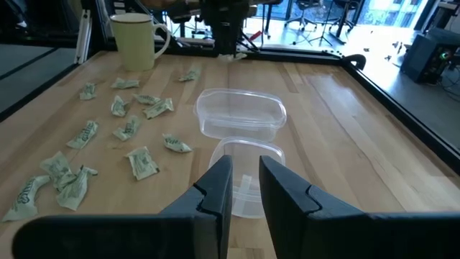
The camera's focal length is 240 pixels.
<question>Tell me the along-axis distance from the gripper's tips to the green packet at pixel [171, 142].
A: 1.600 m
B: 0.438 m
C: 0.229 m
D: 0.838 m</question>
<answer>C</answer>
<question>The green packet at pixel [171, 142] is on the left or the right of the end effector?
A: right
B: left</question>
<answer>B</answer>
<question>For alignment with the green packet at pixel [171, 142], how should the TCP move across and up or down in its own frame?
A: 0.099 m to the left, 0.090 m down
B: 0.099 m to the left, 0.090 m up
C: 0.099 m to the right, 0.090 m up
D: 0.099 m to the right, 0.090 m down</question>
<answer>A</answer>
